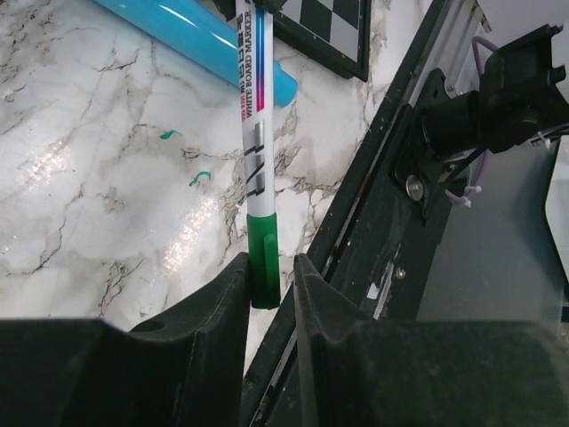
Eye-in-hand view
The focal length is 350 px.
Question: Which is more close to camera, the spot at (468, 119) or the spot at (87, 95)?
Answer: The spot at (87, 95).

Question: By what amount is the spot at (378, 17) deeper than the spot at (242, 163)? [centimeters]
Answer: Roughly 13.8 centimeters.

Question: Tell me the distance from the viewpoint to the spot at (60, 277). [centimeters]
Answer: Roughly 18.9 centimeters.

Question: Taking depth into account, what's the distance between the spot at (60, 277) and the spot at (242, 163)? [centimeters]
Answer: Roughly 14.1 centimeters.

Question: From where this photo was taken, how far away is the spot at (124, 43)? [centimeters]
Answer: Roughly 22.6 centimeters.

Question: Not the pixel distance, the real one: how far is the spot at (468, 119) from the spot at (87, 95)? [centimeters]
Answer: Roughly 34.9 centimeters.

